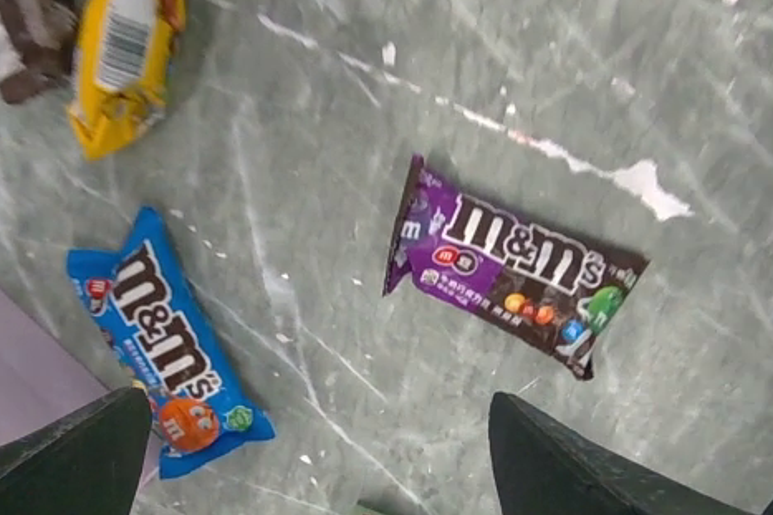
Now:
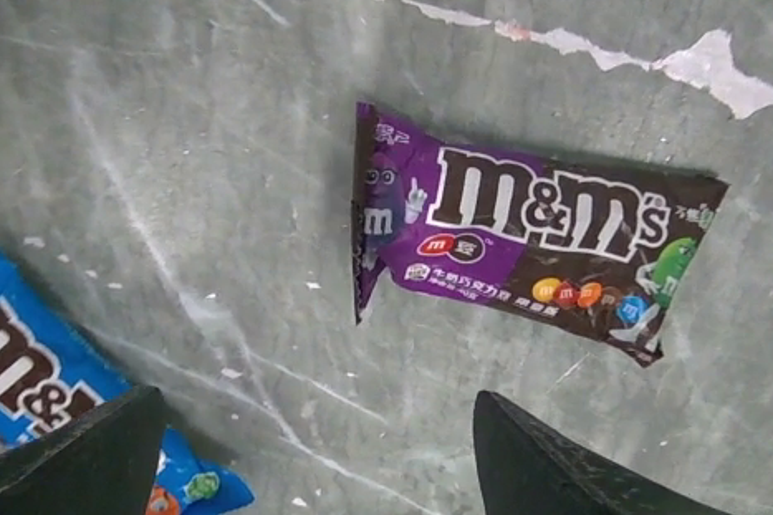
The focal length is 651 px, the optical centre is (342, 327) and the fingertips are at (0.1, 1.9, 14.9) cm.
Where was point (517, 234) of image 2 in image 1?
[499, 256]
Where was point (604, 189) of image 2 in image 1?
[562, 243]
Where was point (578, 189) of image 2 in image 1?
[544, 238]
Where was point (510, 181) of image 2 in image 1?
[500, 222]
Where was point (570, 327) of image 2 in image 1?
[528, 338]
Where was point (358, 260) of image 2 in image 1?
[393, 252]
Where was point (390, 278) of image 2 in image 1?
[411, 281]
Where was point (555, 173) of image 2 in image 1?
[531, 225]
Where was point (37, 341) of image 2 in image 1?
[161, 274]
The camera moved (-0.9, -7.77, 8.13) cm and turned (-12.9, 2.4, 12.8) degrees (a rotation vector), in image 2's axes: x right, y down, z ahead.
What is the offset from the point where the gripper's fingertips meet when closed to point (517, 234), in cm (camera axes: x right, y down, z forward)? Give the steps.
Same point in image 1: (499, 256)
Lens distortion: small
With the camera's turn undone = (499, 256) rotated by (12.9, -2.4, -12.8) degrees = (441, 71)
Parallax in y = 71 - 234 = -163 px
Pixels from centre = 71 - 327 = -256 px
Depth = (focal length * move down - pixels from centre * move ahead) / parallax = (651 * (-7.77) - (-256) * 8.13) / (-163) = (-5058.27 - (-2081.28)) / (-163) = -2976.99 / (-163) = 18.3 cm
Right of the camera = (x - centre x) * depth / focal length = (517 - 342) * 18.3 / 651 = 4.9 cm
Down from the camera = (y - centre y) * depth / focal length = (234 - 327) * 18.3 / 651 = -2.6 cm
From the fingertips = (right, down, depth) - fingertips = (4.9, -2.6, 18.3) - (0.1, 1.9, 14.9) = (4.8, -4.5, 3.4) cm
Would closing now pinch that exact spot? no
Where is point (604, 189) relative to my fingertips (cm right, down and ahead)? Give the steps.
Same point in image 1: (562, 243)
Lens distortion: small
With the camera's turn undone = (562, 243) rotated by (12.9, -2.4, -12.8) degrees = (503, 43)
Parallax in y = 43 - 189 = -146 px
Pixels from centre = 43 - 327 = -284 px
Depth = (focal length * move down - pixels from centre * move ahead) / parallax = (651 * (-7.77) - (-284) * 8.13) / (-146) = (-5058.27 - (-2308.92)) / (-146) = -2749.35 / (-146) = 18.8 cm
Right of the camera = (x - centre x) * depth / focal length = (604 - 342) * 18.8 / 651 = 7.6 cm
Down from the camera = (y - centre y) * depth / focal length = (189 - 327) * 18.8 / 651 = -4.0 cm
From the fingertips = (right, down, depth) - fingertips = (7.6, -4.0, 18.8) - (0.1, 1.9, 14.9) = (7.5, -5.9, 3.9) cm
Would closing now pinch that exact spot? no
